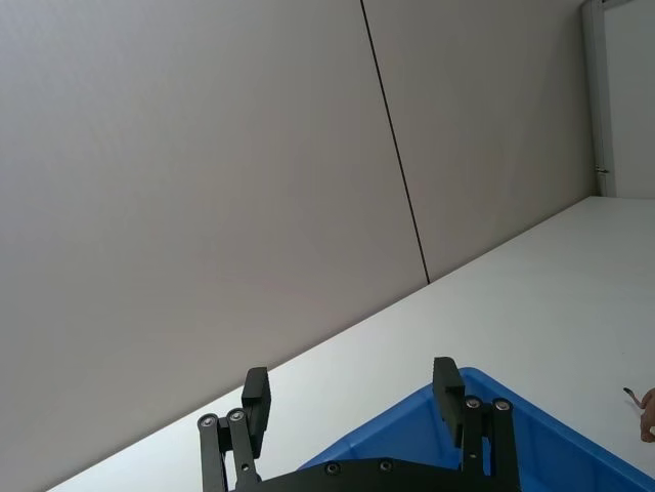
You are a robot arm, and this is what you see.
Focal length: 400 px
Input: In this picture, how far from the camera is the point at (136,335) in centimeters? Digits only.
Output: 46.5
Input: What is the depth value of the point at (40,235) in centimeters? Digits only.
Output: 41.1
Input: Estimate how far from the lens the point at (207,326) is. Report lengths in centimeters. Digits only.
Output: 50.2
